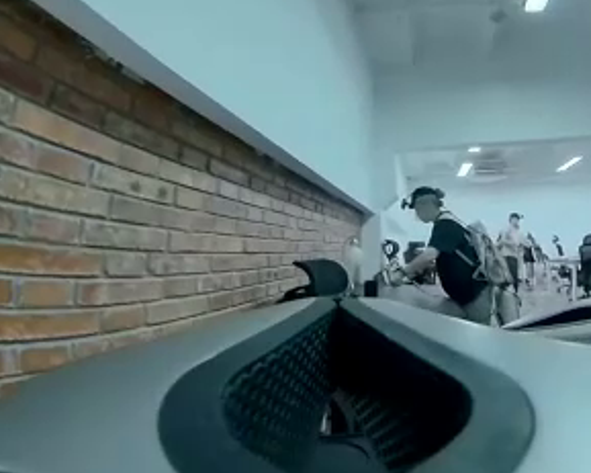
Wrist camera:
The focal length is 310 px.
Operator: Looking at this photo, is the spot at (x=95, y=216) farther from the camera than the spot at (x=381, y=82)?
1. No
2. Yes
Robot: 1
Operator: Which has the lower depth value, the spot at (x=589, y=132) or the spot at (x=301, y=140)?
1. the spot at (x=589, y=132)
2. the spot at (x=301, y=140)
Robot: 2
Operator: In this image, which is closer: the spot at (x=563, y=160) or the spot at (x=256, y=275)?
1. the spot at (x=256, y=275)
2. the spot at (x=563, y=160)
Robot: 1
